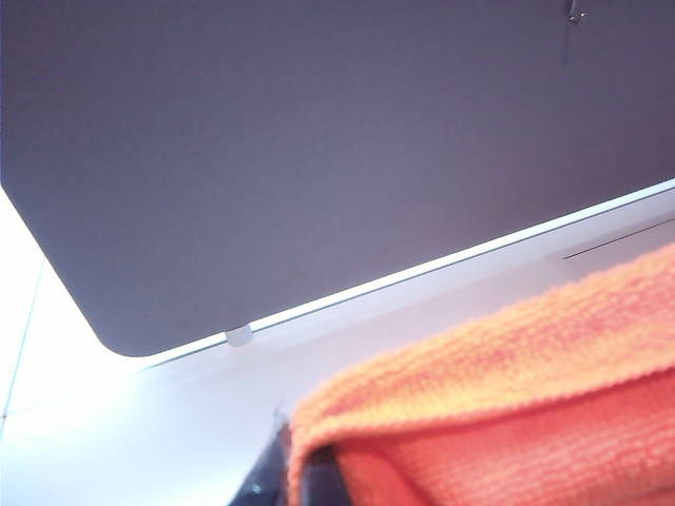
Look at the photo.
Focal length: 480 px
1. Depth of the spot at pixel (x=443, y=329) from the viewer? Answer in cm. Use a full sentence.
The range from the camera to the spot at pixel (x=443, y=329) is 41.6 centimeters.
2. Less than 120 centimeters between the lens and the spot at pixel (x=637, y=174)?
yes
3. Is the camera closer to the spot at pixel (x=484, y=409) than to the spot at pixel (x=640, y=81)?
yes
4. is the camera less than 80 centimeters away from the spot at pixel (x=222, y=326)
yes
5. Checking: how far is the spot at pixel (x=448, y=200) from my camera right now? Answer in cm. Use a full sentence.
In this image, the depth of the spot at pixel (x=448, y=200) is roughly 42.2 centimeters.
6. For this image, determine the depth of the spot at pixel (x=134, y=404). Answer in cm. Use a full sentence.
The z-distance from the camera to the spot at pixel (x=134, y=404) is 39.3 centimeters.
